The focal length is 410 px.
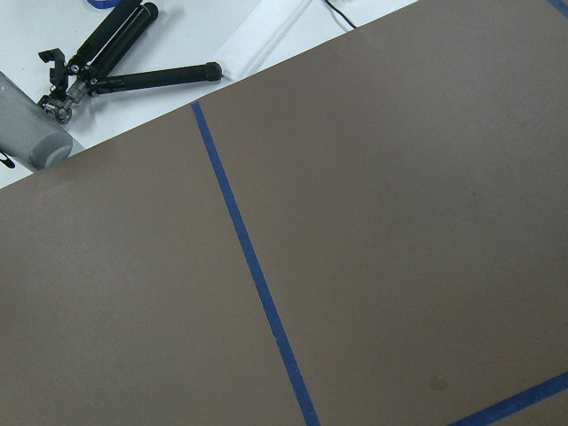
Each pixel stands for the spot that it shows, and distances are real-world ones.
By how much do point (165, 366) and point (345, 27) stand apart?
51.8 centimetres

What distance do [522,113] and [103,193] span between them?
1.425ft

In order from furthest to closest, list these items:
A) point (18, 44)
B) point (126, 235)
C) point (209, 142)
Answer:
point (18, 44)
point (209, 142)
point (126, 235)

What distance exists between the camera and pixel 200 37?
67.7 cm

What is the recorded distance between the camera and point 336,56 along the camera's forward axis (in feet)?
1.537

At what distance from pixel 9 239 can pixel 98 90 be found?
0.277m

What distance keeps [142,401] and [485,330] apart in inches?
11.21

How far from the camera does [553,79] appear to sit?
0.400m

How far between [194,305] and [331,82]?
276 mm

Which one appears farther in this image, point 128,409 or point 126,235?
point 126,235

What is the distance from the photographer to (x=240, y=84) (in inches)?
18.85

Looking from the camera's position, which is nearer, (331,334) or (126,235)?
(331,334)

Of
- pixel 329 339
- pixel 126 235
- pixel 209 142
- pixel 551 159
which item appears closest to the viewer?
pixel 329 339

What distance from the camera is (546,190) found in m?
0.356

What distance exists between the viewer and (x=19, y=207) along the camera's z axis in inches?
18.33

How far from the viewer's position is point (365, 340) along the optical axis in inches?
13.13

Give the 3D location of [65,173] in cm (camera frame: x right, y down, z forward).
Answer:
(-25.2, -4.8, 47.4)

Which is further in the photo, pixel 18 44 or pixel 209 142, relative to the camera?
pixel 18 44

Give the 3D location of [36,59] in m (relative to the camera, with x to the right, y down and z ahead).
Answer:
(-0.437, -0.274, 0.724)

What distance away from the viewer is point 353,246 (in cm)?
36.9

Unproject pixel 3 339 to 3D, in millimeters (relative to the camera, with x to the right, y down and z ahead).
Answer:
(-274, 121, 399)

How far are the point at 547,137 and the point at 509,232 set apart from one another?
10.4cm

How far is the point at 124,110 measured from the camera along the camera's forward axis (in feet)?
2.067
